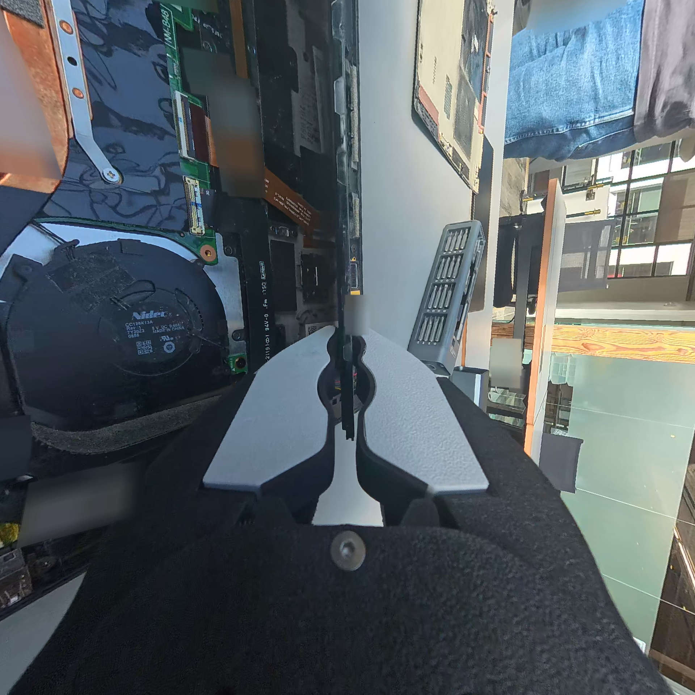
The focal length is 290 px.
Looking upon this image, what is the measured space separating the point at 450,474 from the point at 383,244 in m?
0.21

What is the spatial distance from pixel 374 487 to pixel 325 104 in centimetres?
19.9

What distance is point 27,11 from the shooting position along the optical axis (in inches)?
3.00

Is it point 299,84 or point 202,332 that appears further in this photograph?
point 299,84

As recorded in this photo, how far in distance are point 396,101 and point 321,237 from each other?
159 millimetres

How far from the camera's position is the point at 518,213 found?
178.64 inches

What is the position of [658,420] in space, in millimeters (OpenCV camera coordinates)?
(3058, 718, 2870)

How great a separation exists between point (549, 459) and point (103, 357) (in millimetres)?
2801

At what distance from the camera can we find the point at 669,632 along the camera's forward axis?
3.18 m

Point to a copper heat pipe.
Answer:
(41,94)

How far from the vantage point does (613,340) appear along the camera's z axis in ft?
6.31

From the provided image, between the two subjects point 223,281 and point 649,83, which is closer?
point 223,281

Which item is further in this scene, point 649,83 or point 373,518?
point 649,83

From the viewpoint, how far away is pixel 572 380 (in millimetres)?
3399

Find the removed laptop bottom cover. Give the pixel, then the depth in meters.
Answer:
(451, 86), 0.314 meters

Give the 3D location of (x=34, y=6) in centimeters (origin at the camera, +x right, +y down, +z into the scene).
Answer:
(-8.3, -9.0, 7.7)

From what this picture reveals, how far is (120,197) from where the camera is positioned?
0.10 m

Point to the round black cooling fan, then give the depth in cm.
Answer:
(113, 319), 9.6 cm

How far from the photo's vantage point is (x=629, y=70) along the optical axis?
1.843 ft

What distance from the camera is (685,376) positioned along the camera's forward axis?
2.73 m
